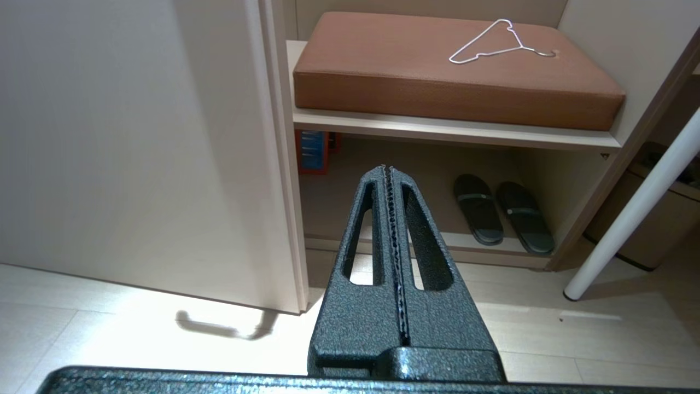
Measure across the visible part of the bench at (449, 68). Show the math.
Physical size ≈ 65.6 cm
Edge pixels: (300, 57), (614, 81)
Size in the image = √((614 - 300)² + (81 - 57)²) = 315 px
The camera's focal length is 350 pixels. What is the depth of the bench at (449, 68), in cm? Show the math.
Distance from the camera = focal length × physical size / size in the image = 350 × 65.6 / 315 = 72.9 cm
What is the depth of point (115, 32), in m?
0.47
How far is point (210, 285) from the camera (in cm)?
86.3
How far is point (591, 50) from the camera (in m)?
0.84
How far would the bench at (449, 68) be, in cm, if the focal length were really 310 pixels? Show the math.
Distance from the camera = focal length × physical size / size in the image = 310 × 65.6 / 315 = 64.6 cm
